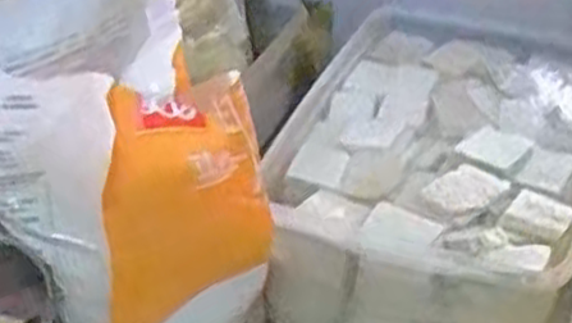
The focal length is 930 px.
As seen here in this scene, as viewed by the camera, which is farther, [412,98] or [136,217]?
[412,98]

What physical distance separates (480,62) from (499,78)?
25 mm

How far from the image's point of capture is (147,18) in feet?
1.664

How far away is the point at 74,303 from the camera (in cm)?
49.5

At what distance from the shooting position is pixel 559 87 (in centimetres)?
63.1

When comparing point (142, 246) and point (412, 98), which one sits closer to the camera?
point (142, 246)

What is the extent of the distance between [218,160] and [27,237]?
110 millimetres

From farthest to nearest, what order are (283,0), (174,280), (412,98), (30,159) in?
(283,0), (412,98), (174,280), (30,159)

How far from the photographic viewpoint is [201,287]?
1.679 ft

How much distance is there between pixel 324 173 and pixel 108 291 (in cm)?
15.0

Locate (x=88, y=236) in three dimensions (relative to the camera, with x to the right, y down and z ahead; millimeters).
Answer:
(-104, 39, 483)

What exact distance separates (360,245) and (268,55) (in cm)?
21.8

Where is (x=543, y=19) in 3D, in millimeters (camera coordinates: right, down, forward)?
(183, -100, 684)

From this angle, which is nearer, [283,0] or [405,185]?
[405,185]

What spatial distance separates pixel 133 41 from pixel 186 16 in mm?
125

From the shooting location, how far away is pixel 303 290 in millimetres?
576

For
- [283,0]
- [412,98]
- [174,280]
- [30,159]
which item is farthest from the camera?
[283,0]

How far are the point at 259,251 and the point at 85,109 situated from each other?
13.3 cm

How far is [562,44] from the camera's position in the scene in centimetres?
66.2

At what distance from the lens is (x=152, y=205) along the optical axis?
48.2 centimetres

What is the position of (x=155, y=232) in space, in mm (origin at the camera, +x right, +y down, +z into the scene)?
(-70, 38, 492)

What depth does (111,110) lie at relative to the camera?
0.441m

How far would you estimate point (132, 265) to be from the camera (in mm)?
497
